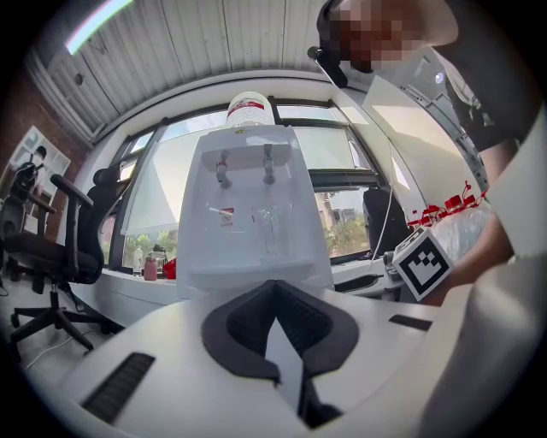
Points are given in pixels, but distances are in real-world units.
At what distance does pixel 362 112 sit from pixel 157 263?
2.27 metres

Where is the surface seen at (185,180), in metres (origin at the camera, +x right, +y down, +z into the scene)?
(-0.798, -0.347, 1.034)

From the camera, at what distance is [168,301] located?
40.4cm

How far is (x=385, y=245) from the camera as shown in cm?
67.9

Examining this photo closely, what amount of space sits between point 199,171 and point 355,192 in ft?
4.25

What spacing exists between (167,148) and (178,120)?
27.09 inches

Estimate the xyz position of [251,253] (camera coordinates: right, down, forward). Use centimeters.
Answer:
(-4.0, 6.7, 24.1)

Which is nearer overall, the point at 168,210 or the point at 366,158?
the point at 168,210

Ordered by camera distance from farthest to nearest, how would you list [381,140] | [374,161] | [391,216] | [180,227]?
[374,161]
[381,140]
[391,216]
[180,227]

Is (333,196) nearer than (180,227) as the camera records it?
No

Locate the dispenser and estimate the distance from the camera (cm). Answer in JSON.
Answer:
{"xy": [252, 215], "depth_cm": 27.6}

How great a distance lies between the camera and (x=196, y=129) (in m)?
1.33

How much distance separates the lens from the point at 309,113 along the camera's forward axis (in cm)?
147.9

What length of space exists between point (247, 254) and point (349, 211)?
3.646 ft

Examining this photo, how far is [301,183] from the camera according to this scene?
289 mm

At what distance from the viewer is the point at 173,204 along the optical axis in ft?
3.14

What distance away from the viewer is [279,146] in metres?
0.31

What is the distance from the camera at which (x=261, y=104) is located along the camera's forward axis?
1.612ft
